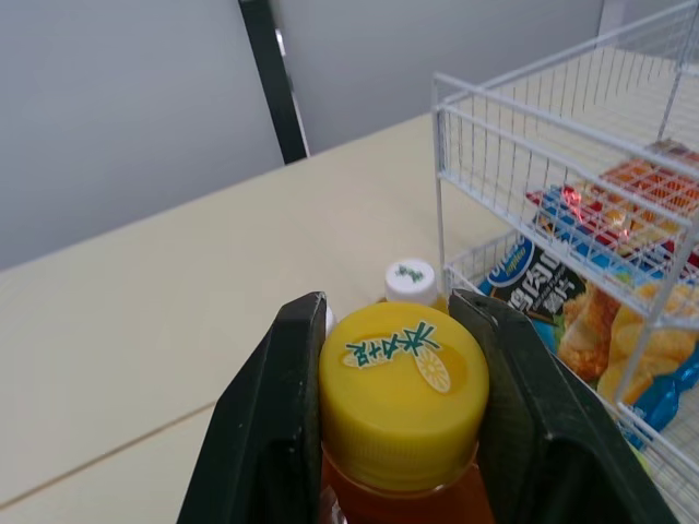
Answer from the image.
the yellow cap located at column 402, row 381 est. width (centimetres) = 2.8
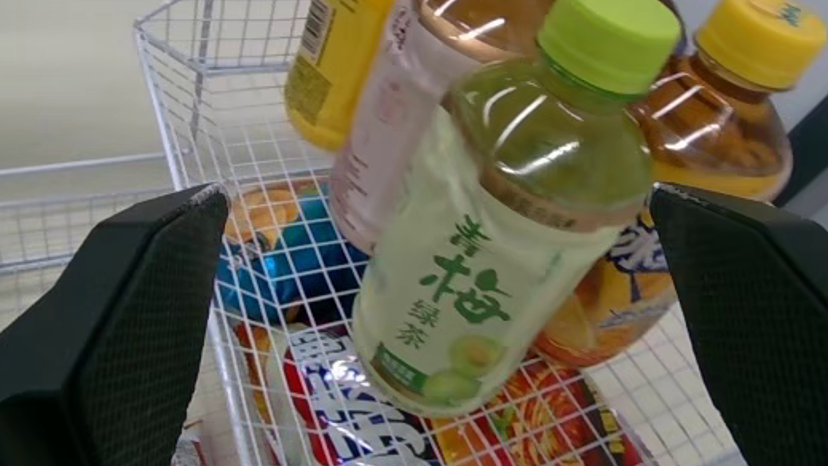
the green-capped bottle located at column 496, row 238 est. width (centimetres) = 5.7
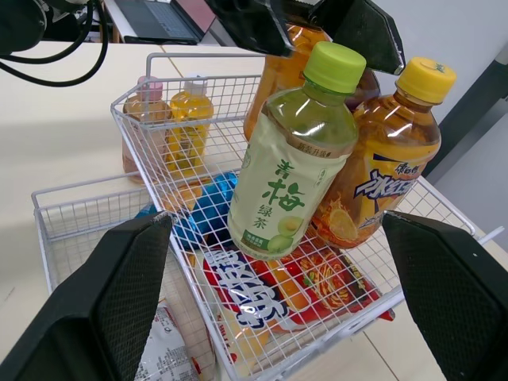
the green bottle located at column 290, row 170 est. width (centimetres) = 5.7
